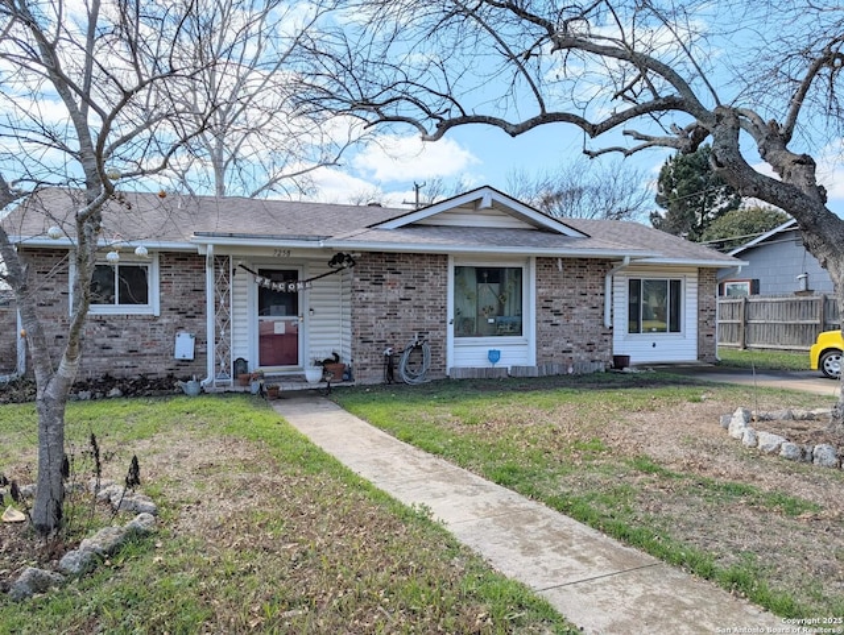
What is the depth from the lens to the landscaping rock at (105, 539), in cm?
358.4
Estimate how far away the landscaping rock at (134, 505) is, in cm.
422.7
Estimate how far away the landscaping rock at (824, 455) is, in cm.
559.8
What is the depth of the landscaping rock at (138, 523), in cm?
385.5
